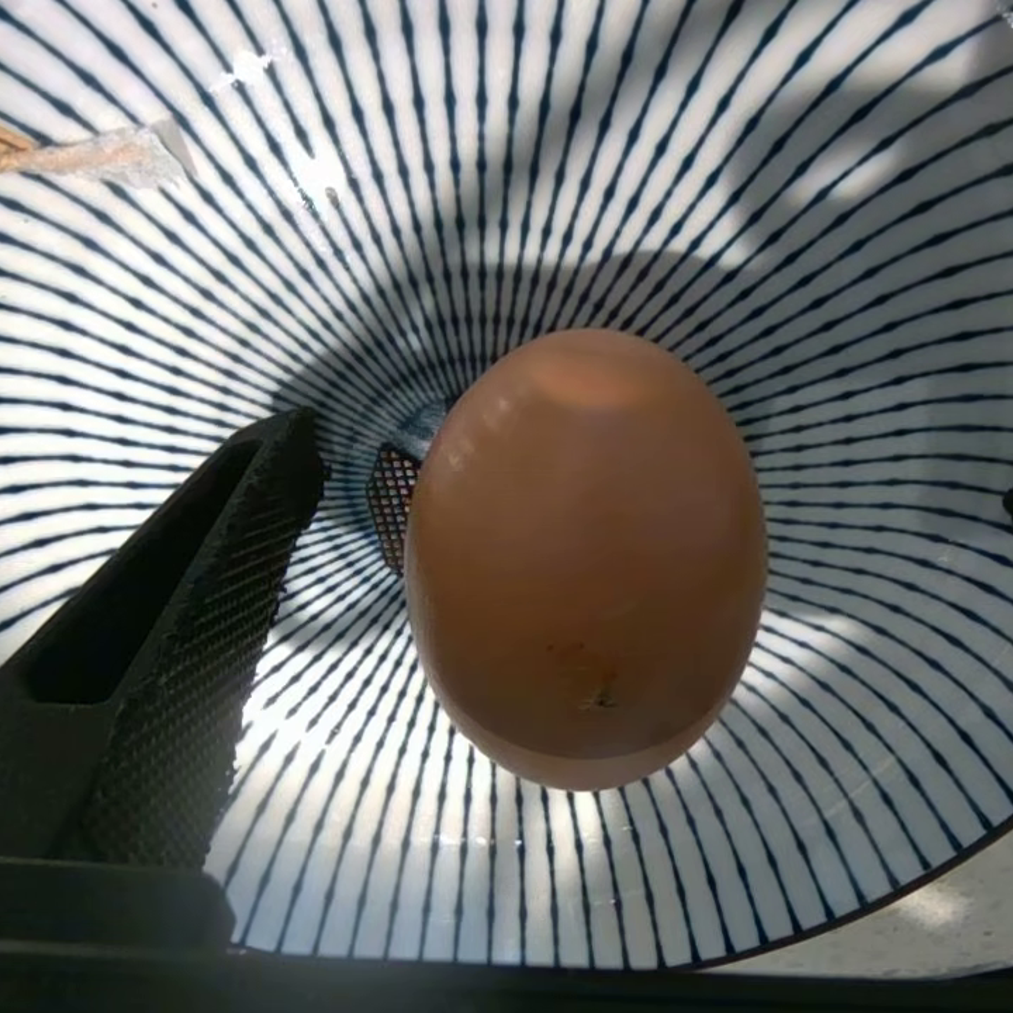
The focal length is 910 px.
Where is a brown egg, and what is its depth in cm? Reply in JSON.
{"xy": [585, 515], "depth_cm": 9.6}
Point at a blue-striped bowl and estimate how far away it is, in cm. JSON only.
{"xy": [905, 201], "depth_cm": 10.8}
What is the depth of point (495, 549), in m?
0.10
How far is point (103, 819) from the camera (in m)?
0.07
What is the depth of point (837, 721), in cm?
14.9
